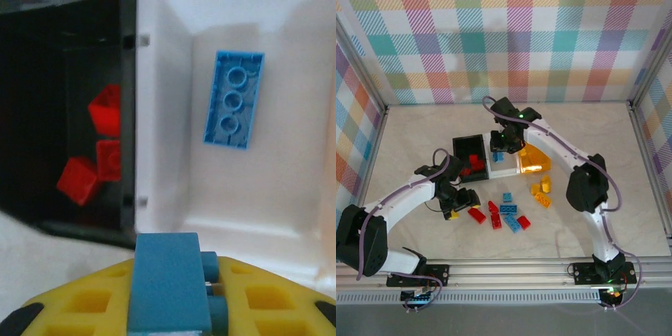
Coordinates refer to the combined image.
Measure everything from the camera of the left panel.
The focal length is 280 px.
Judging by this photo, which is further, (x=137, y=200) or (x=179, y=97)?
(x=179, y=97)

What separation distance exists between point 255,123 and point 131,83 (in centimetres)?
10.1

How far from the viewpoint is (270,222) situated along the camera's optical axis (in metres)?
0.211

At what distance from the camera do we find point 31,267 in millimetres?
306

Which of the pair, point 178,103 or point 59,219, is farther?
point 59,219

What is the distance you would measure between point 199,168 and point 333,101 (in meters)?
0.105

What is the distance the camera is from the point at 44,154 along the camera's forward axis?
9.46 inches

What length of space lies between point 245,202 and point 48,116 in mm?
183

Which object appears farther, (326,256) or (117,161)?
(117,161)

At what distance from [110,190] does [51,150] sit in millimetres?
64

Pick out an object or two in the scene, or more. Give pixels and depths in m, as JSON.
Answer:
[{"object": "black bin", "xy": [36, 77], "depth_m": 0.225}, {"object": "blue lego", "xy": [167, 276], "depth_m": 0.073}, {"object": "white bin", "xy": [281, 182], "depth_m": 0.204}]

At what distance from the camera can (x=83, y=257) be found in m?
0.279

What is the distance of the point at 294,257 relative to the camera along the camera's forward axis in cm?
16.9

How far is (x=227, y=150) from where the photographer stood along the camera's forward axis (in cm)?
21.4

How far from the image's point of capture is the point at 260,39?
0.194 meters

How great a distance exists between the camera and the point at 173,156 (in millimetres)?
186

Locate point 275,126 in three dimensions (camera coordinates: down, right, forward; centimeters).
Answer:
(-3.0, 7.9, 20.0)

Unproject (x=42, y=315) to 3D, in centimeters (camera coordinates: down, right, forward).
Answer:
(3.2, -2.7, 5.9)
